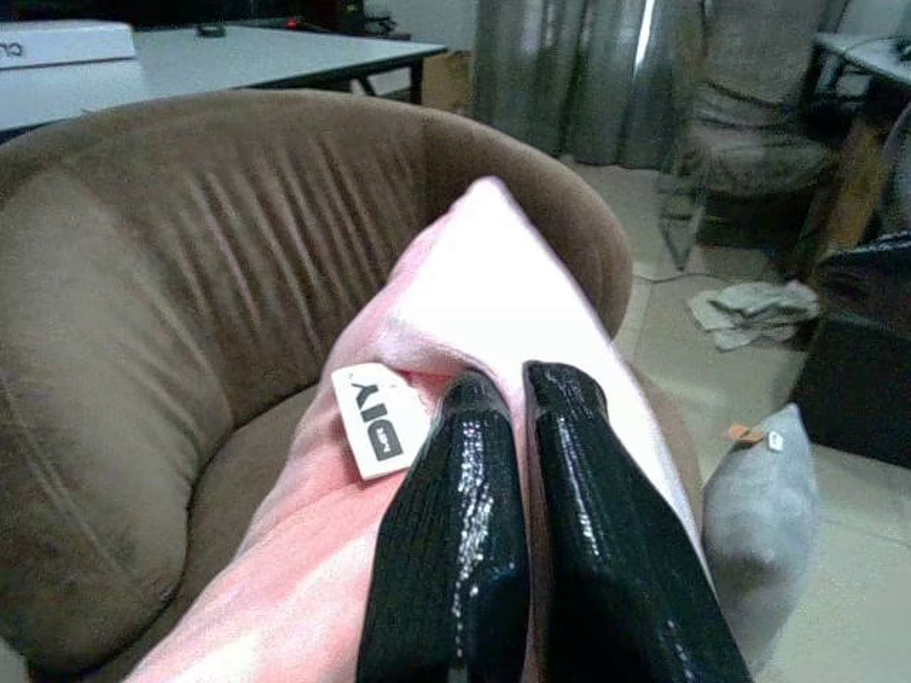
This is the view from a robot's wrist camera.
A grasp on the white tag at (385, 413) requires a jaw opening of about 1.8cm.
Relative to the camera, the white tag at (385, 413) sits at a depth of 12.6cm.
